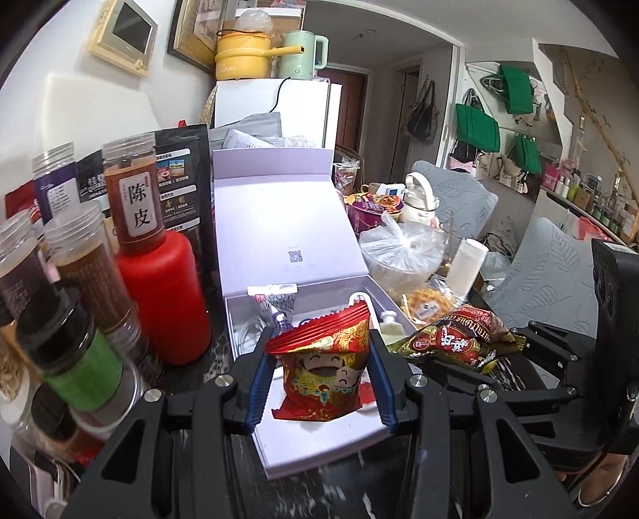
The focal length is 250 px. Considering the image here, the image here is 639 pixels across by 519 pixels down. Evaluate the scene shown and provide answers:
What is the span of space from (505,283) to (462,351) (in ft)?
2.124

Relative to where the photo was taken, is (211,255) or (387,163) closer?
(211,255)

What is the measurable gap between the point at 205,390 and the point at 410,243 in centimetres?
38.8

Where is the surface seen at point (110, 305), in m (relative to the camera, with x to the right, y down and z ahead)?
(-0.172, 0.029, 0.148)

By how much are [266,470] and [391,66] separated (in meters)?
3.654

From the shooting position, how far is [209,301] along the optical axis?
375 mm

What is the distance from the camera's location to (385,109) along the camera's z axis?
2.715 m

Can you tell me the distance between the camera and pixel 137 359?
0.602 ft

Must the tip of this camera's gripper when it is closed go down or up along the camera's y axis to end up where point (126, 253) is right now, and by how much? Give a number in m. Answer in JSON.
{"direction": "up", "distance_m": 0.052}

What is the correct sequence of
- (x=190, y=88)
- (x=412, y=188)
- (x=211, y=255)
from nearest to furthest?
(x=211, y=255) < (x=412, y=188) < (x=190, y=88)

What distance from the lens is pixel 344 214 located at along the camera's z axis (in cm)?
42.2

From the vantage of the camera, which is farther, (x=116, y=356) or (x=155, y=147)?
(x=155, y=147)

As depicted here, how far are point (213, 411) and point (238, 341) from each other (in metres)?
0.266

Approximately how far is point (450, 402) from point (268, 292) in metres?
0.277

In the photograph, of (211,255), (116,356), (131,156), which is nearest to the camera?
(116,356)

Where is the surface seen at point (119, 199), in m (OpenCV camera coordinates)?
(-0.182, -0.065, 0.164)

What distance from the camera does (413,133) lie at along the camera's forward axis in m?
1.875

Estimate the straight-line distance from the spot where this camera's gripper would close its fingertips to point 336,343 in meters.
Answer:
0.032

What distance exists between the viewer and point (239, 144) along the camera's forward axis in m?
0.475

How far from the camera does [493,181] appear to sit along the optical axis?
1799mm

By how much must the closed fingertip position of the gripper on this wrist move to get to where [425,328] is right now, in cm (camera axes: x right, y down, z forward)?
(7.3, 0.5, 2.1)

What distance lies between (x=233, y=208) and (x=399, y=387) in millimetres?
364

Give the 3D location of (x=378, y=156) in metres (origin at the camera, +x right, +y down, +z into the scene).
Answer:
(0.862, -1.613, 3.140)

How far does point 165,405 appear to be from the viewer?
0.061m

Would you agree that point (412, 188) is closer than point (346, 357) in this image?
No

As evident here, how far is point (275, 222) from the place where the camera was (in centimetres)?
37.7

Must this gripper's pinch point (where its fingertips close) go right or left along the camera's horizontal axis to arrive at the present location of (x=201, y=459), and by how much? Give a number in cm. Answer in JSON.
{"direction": "left", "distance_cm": 2.9}
